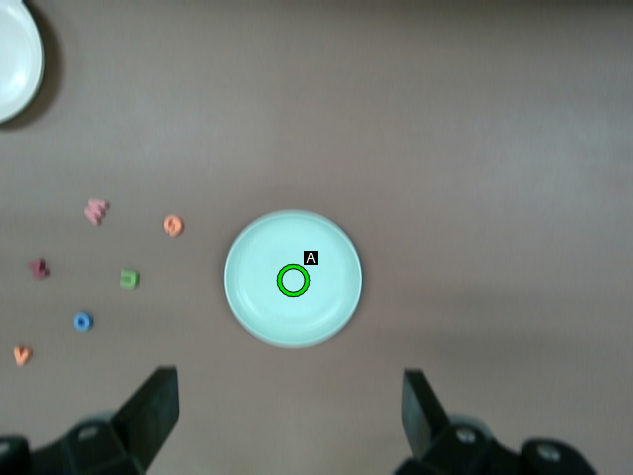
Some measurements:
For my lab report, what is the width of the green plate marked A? 20 centimetres
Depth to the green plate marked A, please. 57 centimetres
